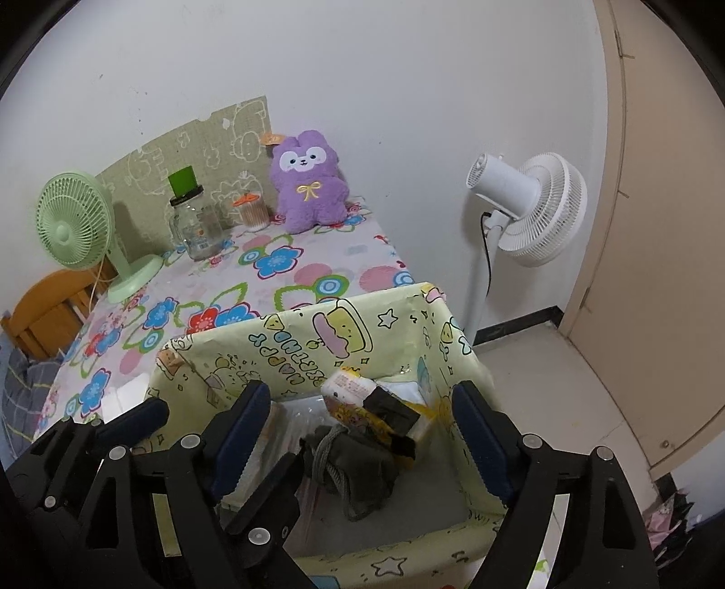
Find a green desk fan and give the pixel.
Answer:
(77, 222)

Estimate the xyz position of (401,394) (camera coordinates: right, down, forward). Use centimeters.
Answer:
(3.2, 6.6, 21.1)

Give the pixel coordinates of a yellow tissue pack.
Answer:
[363, 394]

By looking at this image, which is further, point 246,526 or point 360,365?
point 360,365

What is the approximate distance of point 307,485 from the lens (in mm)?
160

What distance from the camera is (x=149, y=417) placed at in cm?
11.3

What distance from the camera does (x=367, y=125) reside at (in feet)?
1.695

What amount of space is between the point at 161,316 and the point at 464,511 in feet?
1.525

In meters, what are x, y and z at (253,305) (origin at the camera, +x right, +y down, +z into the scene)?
(-0.139, -0.007, 0.347)

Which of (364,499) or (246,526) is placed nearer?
(246,526)

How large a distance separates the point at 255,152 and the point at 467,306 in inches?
31.77

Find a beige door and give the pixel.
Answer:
[657,227]

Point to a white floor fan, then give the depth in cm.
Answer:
(530, 209), 49.0 cm

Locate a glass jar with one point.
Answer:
[197,227]

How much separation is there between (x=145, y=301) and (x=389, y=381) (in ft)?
1.572

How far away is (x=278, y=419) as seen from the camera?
19.8cm

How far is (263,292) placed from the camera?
1.204 feet

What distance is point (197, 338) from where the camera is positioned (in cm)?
16.6

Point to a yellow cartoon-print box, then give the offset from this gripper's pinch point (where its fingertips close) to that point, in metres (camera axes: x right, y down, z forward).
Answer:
[317, 331], offset (-0.028, -0.023, 0.047)

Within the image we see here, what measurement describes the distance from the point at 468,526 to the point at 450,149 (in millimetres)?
712

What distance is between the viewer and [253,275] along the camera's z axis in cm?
40.5

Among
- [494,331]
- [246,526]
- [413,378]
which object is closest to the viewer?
[246,526]

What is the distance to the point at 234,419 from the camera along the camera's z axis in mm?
83
